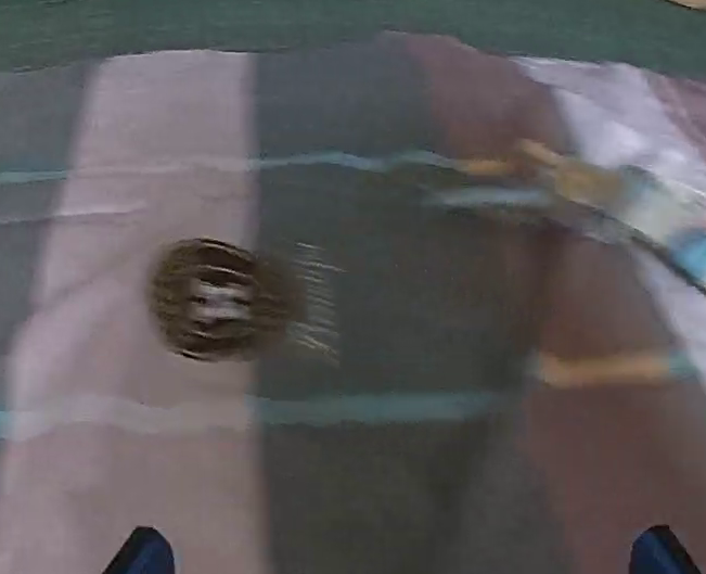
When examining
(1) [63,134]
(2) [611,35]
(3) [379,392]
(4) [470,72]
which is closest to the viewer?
(3) [379,392]

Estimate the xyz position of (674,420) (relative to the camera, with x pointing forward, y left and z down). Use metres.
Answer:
(0.330, -0.176, 0.071)

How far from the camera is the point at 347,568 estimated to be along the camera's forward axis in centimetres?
25.9

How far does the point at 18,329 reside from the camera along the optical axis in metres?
0.332

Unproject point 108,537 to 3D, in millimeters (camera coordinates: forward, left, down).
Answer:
(256, 106, 104)

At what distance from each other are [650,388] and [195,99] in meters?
0.399

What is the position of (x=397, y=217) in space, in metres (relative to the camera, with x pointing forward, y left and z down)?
(0.426, -0.028, -0.045)

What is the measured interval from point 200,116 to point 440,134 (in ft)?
0.609

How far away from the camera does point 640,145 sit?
519 millimetres

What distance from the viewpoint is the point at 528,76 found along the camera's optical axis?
604mm

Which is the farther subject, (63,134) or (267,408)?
(63,134)

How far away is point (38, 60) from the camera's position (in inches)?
22.44

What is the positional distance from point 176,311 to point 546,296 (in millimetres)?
213

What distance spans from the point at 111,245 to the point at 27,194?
0.091m

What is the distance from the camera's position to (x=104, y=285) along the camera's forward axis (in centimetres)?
36.0

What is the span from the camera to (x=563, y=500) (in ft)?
0.953

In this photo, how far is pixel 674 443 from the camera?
12.57 inches

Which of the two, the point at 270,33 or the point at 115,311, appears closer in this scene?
the point at 115,311

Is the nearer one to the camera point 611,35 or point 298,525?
point 298,525

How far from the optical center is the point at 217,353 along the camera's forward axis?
1.100 feet

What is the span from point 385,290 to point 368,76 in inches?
10.39

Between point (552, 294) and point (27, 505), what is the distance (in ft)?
1.015

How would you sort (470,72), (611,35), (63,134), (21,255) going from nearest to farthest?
(21,255) → (63,134) → (470,72) → (611,35)
